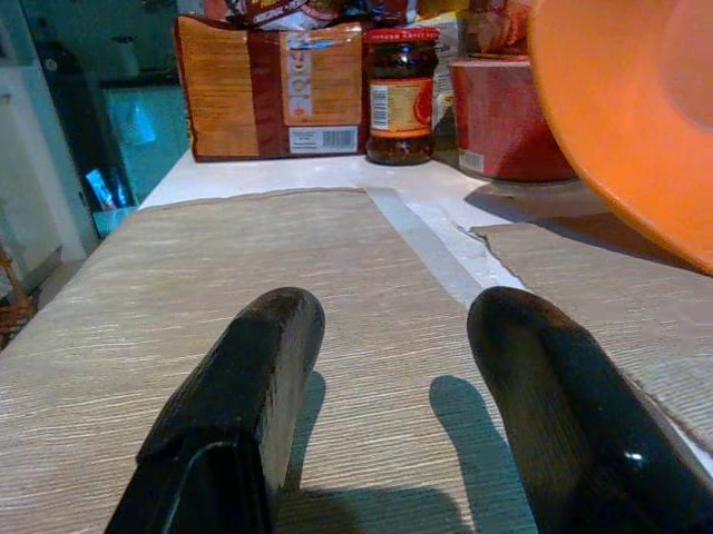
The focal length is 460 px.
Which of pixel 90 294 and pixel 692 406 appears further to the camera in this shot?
pixel 90 294

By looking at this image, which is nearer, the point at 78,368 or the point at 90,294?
the point at 78,368

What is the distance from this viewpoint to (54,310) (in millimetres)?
199

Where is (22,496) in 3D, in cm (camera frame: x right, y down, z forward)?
(-8.8, 6.1, 11.5)

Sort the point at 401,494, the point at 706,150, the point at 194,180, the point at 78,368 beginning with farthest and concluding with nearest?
the point at 194,180 → the point at 706,150 → the point at 78,368 → the point at 401,494

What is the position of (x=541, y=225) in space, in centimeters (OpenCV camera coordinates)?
(10.7, -2.3, 26.0)

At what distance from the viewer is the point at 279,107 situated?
16.31 inches

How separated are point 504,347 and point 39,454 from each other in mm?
133

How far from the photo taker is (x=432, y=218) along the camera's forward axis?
0.923ft

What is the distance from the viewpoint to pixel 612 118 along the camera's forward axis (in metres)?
0.221

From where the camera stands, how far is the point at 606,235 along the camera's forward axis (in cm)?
24.2

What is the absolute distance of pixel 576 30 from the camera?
0.212m

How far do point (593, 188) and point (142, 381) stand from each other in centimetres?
21.3

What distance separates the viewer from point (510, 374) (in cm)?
8.6

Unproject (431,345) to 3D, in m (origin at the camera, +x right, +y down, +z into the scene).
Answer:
(0.027, 0.030, 0.164)

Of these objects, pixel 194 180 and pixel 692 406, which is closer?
pixel 692 406

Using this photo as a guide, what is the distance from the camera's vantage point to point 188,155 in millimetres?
474

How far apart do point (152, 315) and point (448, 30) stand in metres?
0.352

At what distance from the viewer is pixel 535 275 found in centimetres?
20.6

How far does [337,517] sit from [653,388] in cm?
10.4

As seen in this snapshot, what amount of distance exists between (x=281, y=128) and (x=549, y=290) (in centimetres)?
31.4

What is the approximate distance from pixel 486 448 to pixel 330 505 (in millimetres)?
45

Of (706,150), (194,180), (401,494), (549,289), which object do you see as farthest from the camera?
(194,180)
